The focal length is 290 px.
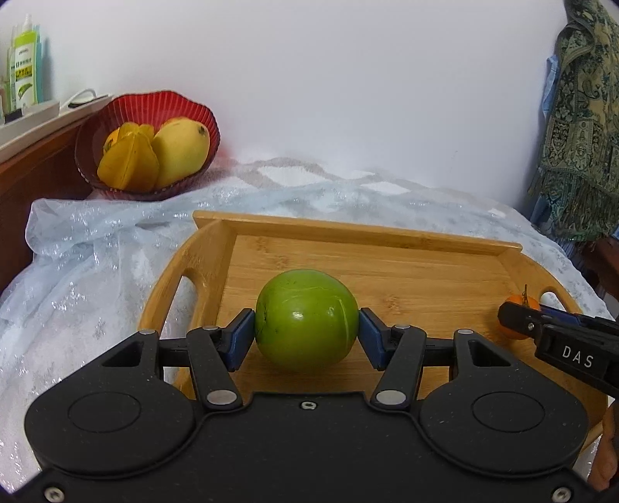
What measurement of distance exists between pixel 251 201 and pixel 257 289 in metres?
0.14

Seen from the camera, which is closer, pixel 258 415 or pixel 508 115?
pixel 258 415

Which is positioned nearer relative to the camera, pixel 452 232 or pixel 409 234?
pixel 409 234

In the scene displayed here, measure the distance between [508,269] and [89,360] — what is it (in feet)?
1.34

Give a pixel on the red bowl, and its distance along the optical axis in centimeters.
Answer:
(155, 105), 38.4 centimeters

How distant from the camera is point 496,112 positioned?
47.7 cm

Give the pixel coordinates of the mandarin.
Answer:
(516,299)

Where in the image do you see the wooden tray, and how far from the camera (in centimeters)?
[406,267], 25.9 centimeters

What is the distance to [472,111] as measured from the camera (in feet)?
1.57

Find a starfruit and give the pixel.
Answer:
[130, 165]

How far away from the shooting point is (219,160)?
48.3 centimetres

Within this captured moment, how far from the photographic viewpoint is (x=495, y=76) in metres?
0.43

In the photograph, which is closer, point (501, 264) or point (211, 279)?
point (211, 279)

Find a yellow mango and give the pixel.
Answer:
[182,151]

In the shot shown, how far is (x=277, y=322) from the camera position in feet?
0.41

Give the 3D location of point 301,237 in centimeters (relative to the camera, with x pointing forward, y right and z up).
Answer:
(27.0, -0.6, 0.5)

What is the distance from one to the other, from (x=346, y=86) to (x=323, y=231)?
33.2 centimetres

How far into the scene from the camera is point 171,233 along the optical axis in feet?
0.85

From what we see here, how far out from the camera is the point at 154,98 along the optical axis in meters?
0.38

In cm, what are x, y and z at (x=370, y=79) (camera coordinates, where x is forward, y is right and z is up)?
(44.9, 11.2, 29.3)

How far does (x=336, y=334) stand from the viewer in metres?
0.12

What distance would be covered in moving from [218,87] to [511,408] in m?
0.55

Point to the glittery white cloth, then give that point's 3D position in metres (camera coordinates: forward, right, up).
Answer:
(97, 248), at (0.227, -0.205, -0.005)
